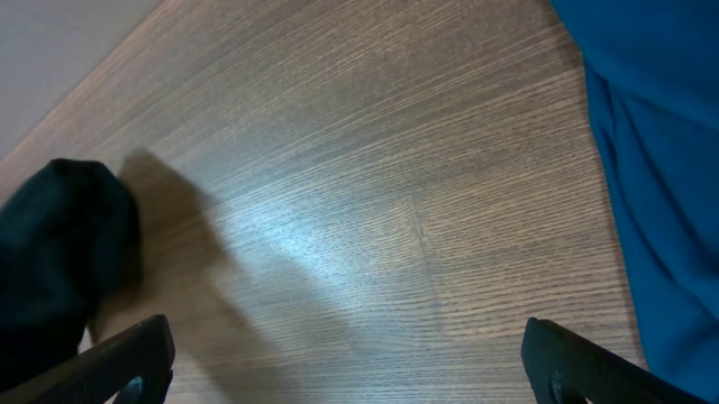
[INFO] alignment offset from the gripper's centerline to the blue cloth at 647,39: Right: 14.0 cm / up: 7.0 cm.
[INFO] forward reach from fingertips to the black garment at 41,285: 18.0 cm.
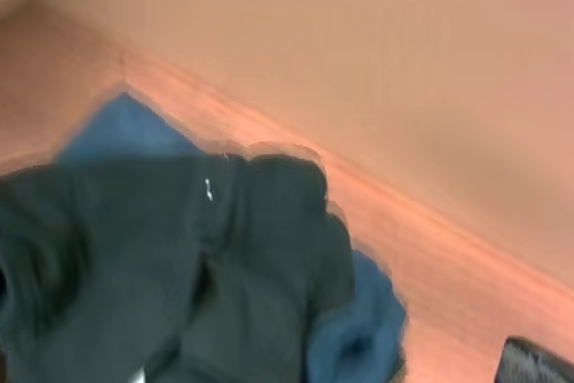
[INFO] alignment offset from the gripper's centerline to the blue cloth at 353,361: Right: 6.5 cm / down: 18.0 cm.
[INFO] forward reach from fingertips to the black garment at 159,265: 17.4 cm.
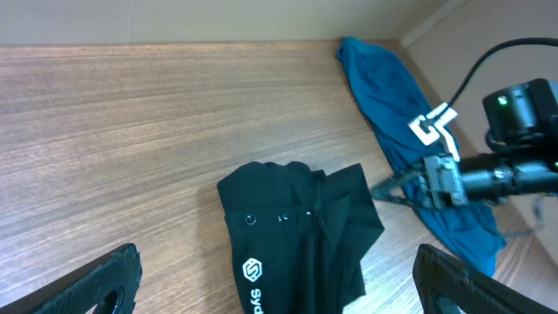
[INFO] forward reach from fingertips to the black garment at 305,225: 22.0 cm.
